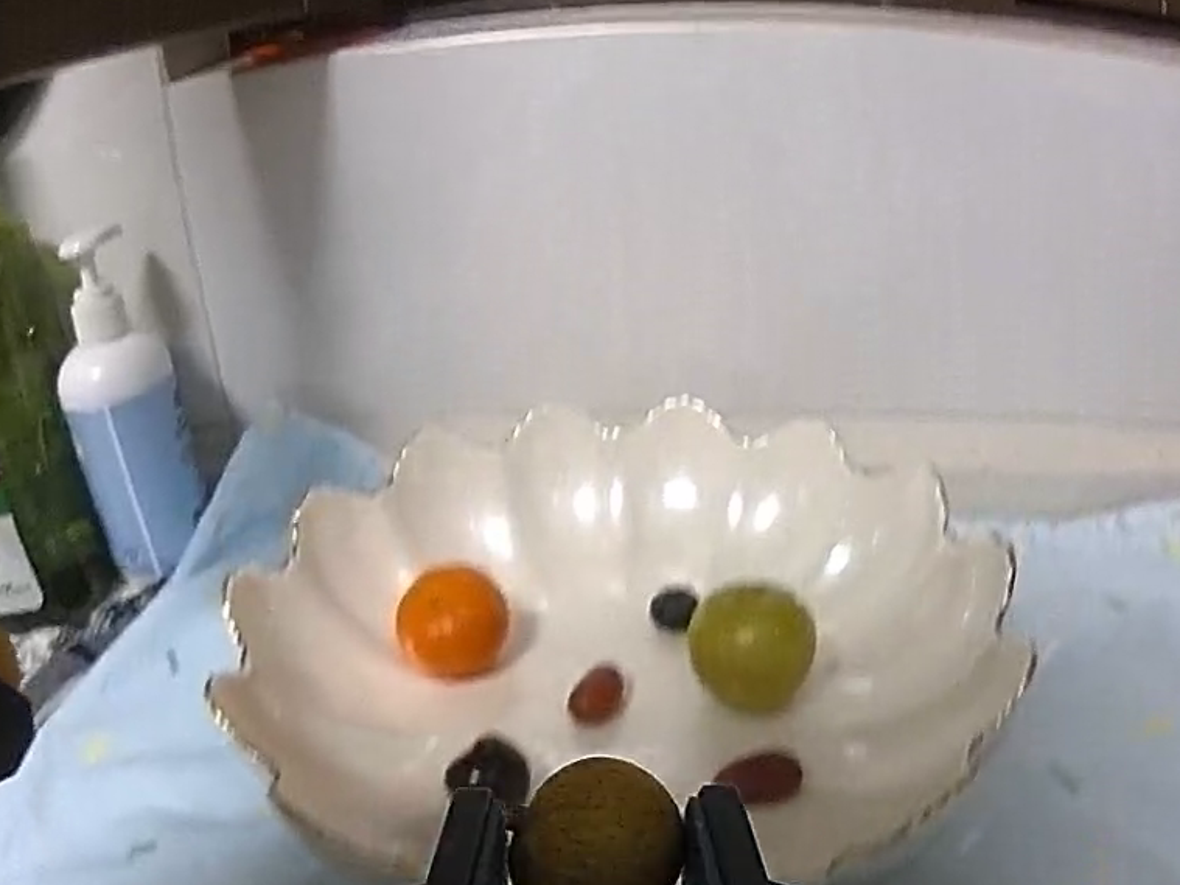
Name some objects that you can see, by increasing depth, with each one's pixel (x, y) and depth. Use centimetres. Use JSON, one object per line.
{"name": "black olive", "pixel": [492, 762], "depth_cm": 31.6}
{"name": "green round fruit", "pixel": [751, 647], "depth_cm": 33.7}
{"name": "orange fruit", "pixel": [453, 621], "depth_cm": 37.1}
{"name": "white pump bottle", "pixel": [118, 397], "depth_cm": 40.8}

